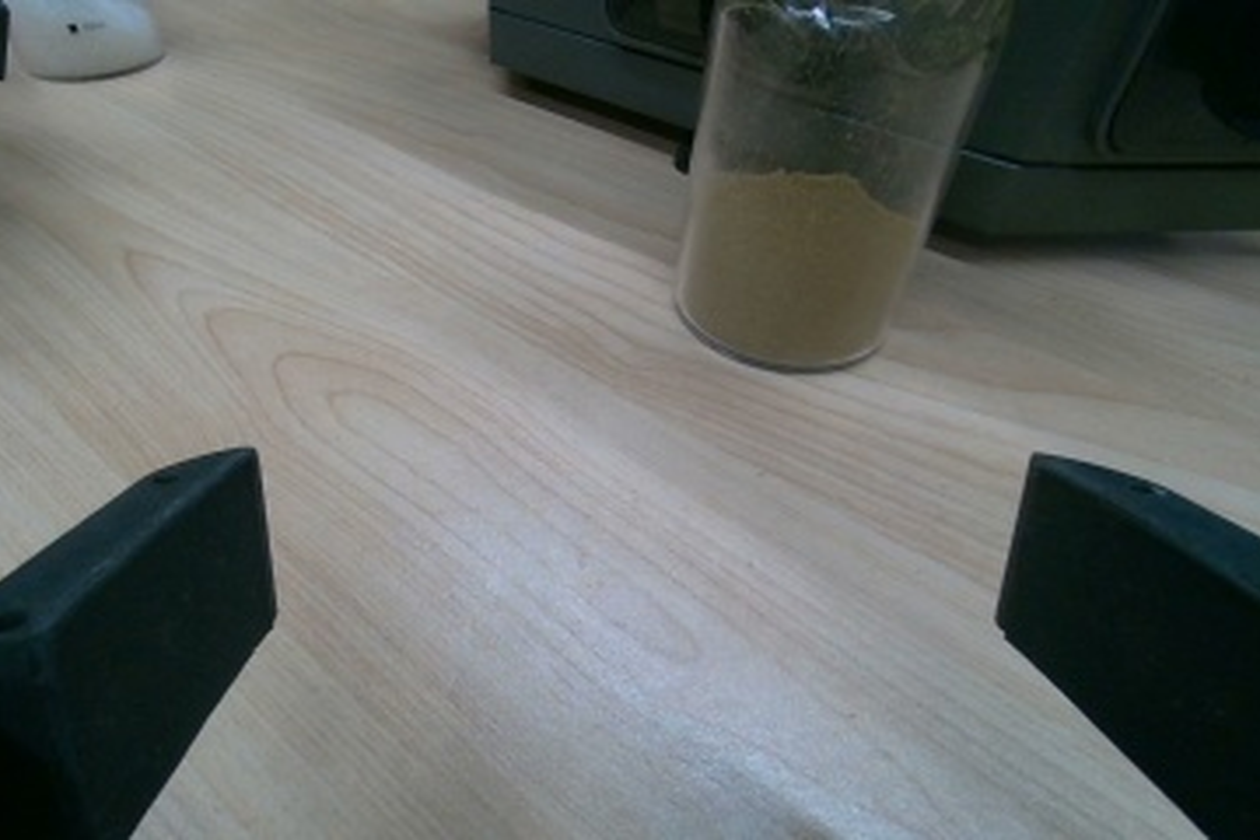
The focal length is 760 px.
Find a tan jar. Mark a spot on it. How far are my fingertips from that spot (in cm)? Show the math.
Where the fingertips would meet: pixel (626, 464), depth: about 11.2 cm
Tan jar: pixel (824, 211), depth: about 14.0 cm
Forward = object depth - fingertip depth = 14.0 - 11.2 = 2.8 cm
Right of the fingertips: about 3.9 cm
Down from the fingertips: about -4.5 cm
Total distance = sqrt(forward^2 + right^2 + down^2) = sqrt(2.8^2 + 3.9^2 + (-4.5)^2) = 6.6 cm
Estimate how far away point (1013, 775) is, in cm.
10.2
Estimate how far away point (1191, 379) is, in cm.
16.4
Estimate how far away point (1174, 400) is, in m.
0.158
